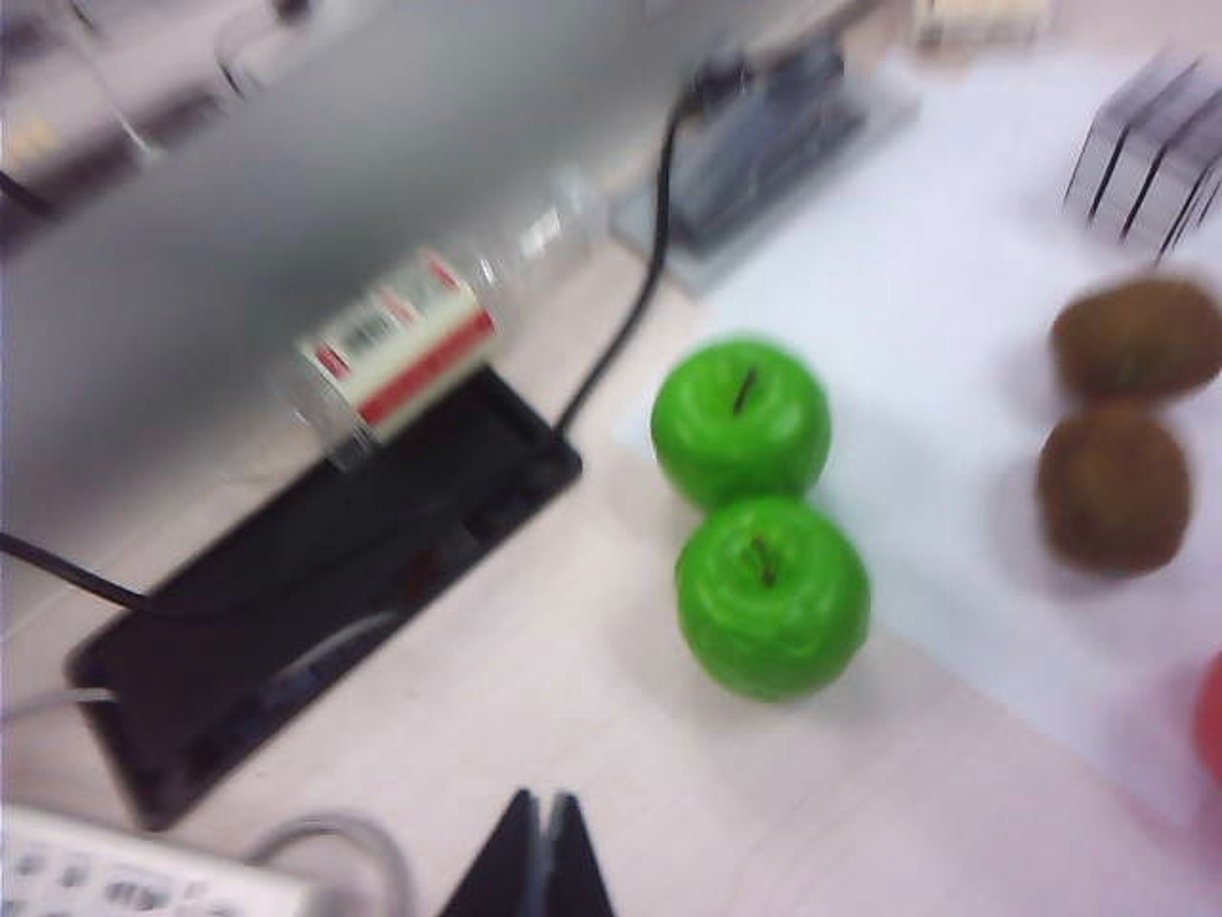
To crop the white power strip at (69, 868) out of the photo while keeping the green apple at (774, 587), which edge should you trim from: top or bottom?
Answer:
Bottom.
When the wrist drifts left in the image from above the white power strip at (69, 868), is it going away from or toward the green apple at (774, 587)?
Answer:
Away from.
Which direction, right or left, must x grow across the image so that the green apple at (774, 587) gets a smaller x than the white power strip at (69, 868)?
Answer:
Left.
